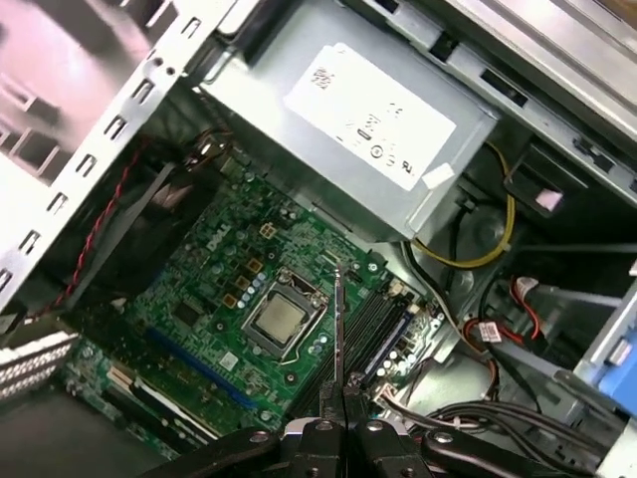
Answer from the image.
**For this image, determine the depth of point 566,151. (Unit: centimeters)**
approx. 19.4 centimeters

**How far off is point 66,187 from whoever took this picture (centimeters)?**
approx. 18.2 centimeters

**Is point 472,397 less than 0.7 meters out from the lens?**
yes

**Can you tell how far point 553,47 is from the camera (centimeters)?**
approx. 17.4 centimeters

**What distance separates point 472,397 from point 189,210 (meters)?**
approx. 0.297 meters

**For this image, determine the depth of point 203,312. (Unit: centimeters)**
approx. 34.0 centimeters

